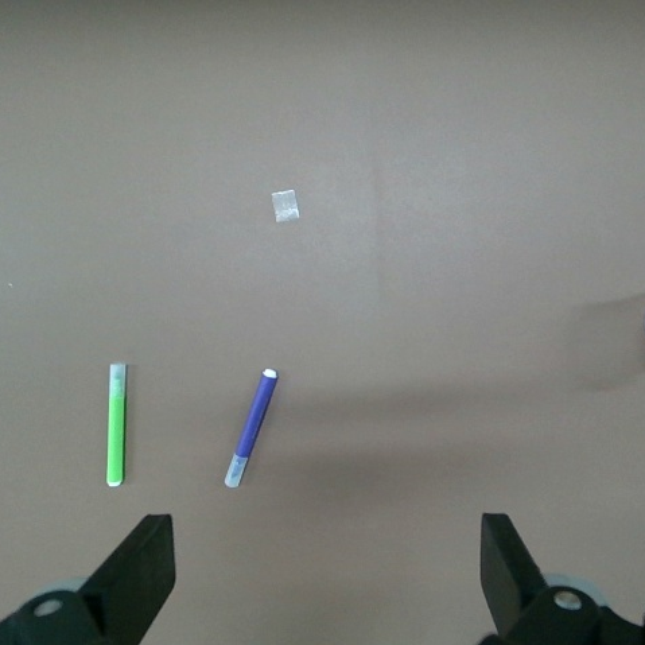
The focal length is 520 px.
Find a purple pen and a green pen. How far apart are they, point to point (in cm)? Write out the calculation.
Purple pen: at (268, 377), depth ≈ 53.7 cm
Green pen: at (119, 369), depth ≈ 54.9 cm
Gap across the image ≈ 16.1 cm
Depth gap = 54.9 - 53.7 = 1.2 cm
Straight-line distance = sqrt(gap across the image^2 + depth gap^2) = sqrt(16.1^2 + 1.2^2) = 16.1 cm
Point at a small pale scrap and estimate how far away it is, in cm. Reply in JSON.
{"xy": [286, 209], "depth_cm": 53.3}
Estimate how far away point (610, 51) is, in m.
0.511
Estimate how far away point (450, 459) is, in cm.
54.9
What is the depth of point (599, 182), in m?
0.522
